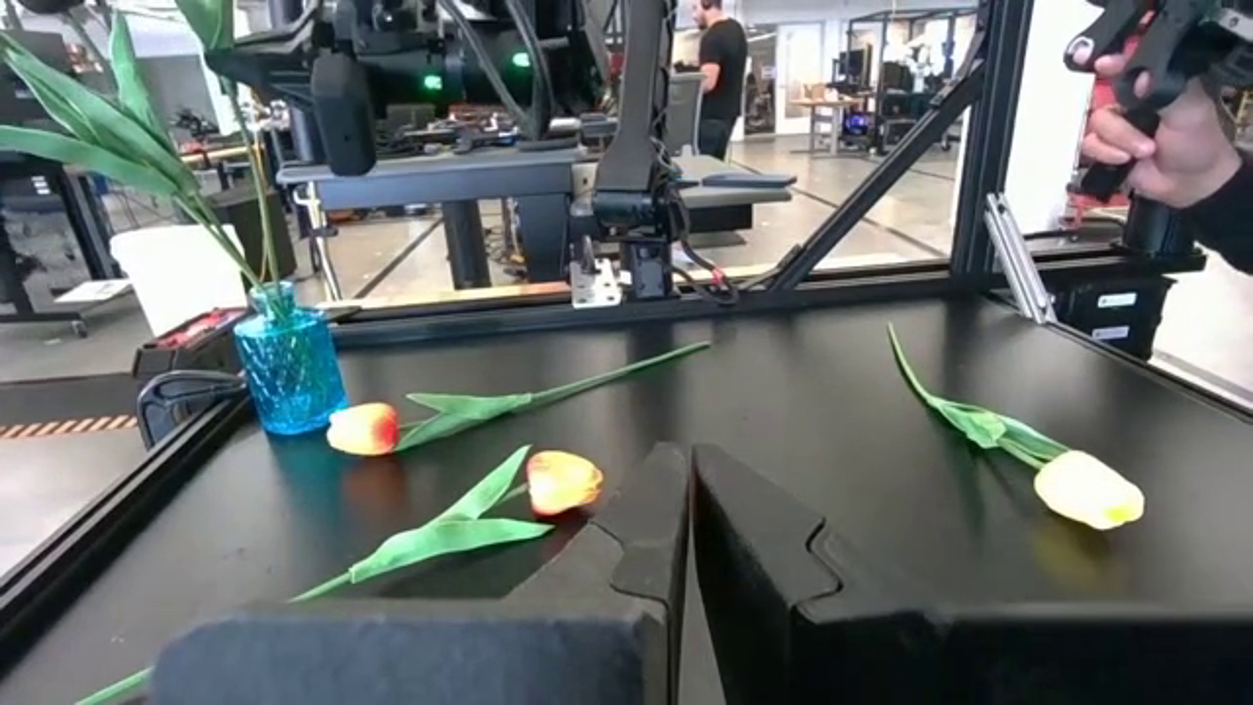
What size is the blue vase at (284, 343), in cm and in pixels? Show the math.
Actual span ≈ 11.2 cm
Edge pixels: (268, 285), (310, 432)
Span in pixels = √((310 − 268)² + (432 − 285)²) = 153 px
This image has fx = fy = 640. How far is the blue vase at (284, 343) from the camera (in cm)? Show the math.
Depth = focal length × actual span ÷ span in pixels = 640 × 11.2 ÷ 153 = 46.8 cm
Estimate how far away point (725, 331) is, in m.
0.62
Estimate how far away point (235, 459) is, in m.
0.45
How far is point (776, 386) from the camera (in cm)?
50.3
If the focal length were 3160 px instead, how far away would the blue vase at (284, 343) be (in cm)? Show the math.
Depth = focal length × actual span ÷ span in pixels = 3160 × 11.2 ÷ 153 = 231.3 cm
